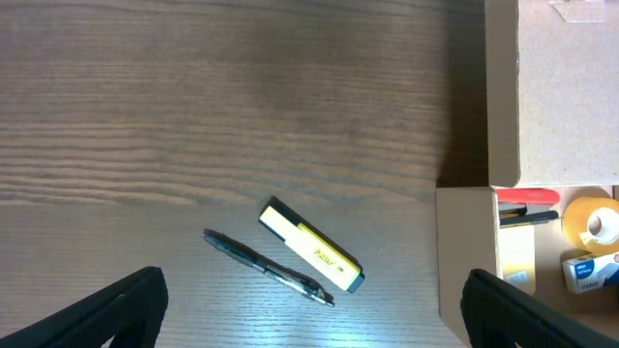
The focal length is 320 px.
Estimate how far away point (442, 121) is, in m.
0.321
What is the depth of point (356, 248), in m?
0.315
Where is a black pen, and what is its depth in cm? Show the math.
Position in the image: (284, 275)
Edges: (203, 234), (332, 299)
Size in the image = sqrt((332 - 203)^2 + (299 - 234)^2) = 144 px
Actual size ≈ 14.2 cm
Distance = focal length * actual size / size in the image = 320 * 14.2 / 144 = 31.6 cm
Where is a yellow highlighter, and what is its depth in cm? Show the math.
Position in the image: (280, 218)
Edges: (265, 208), (359, 285)
Size in the image = sqrt((359 - 265)^2 + (285 - 208)^2) = 122 px
Actual size ≈ 11.7 cm
Distance = focal length * actual size / size in the image = 320 * 11.7 / 122 = 30.7 cm
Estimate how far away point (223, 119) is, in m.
0.313
